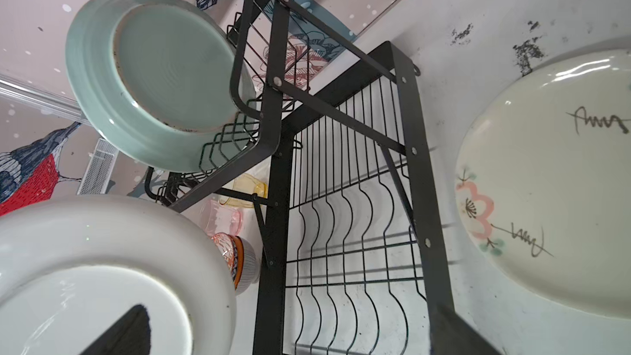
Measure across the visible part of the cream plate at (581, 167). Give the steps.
Actual size ≈ 19.6 cm
Edges: (580, 57), (580, 309)
Size in the image = 309 - 57 = 252 px
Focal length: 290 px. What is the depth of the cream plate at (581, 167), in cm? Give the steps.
Depth = focal length * actual size / size in the image = 290 * 19.6 / 252 = 22.6 cm
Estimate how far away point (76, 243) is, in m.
0.181
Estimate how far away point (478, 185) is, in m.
0.302
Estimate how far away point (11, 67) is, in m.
0.723
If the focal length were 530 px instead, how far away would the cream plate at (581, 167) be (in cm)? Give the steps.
Depth = focal length * actual size / size in the image = 530 * 19.6 / 252 = 41.2 cm
